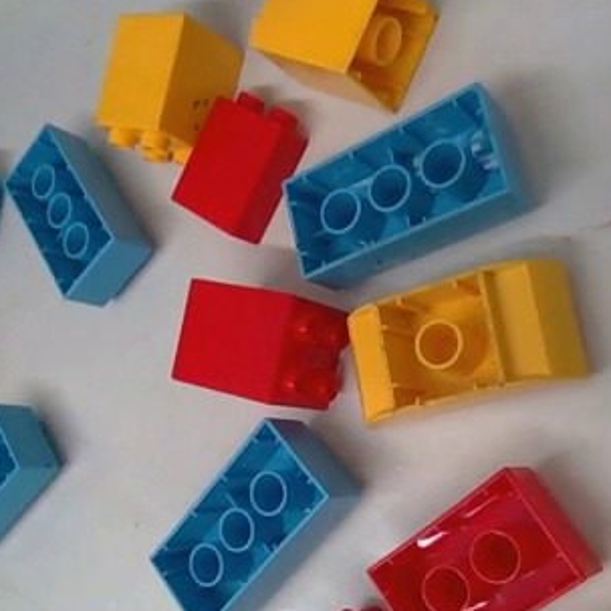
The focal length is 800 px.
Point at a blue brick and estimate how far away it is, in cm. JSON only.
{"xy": [430, 182], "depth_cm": 21.0}
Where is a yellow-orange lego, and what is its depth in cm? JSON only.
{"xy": [172, 65], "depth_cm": 25.2}
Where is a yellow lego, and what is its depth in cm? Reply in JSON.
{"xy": [341, 25], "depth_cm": 21.7}
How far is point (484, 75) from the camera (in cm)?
22.7
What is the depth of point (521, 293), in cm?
19.7
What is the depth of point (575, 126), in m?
0.212
